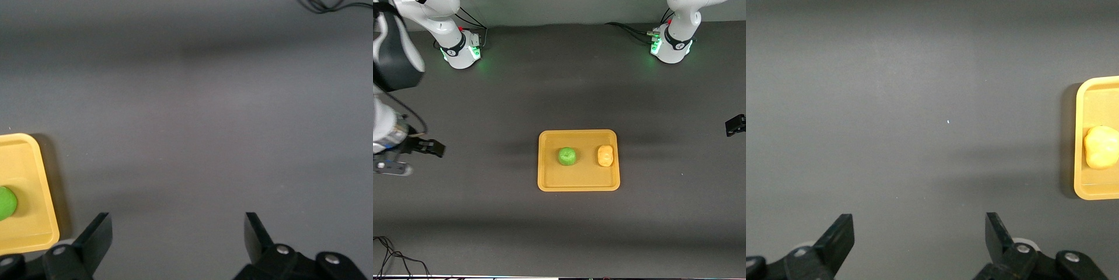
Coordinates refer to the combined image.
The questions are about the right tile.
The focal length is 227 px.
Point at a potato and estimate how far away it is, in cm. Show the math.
Pixel: (1101, 147)
Edges: (1101, 126), (1101, 169)
Span in the image = 169 - 126 = 43 px
True span ≈ 9.2 cm
Depth = focal length * true span / span in the image = 227 * 9.2 / 43 = 48.6 cm
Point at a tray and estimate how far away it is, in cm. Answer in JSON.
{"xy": [1096, 99], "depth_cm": 48.0}
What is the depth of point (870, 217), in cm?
55.4
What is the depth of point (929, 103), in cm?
50.1
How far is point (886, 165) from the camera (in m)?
0.530
